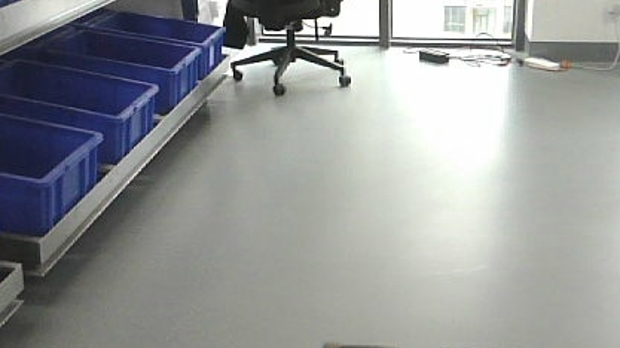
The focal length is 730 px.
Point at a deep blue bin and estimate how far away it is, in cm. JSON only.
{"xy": [159, 63], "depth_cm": 275.7}
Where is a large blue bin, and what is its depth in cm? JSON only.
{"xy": [24, 159], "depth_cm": 200.8}
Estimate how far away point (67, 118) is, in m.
2.107
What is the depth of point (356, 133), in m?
3.106
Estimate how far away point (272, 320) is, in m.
1.907
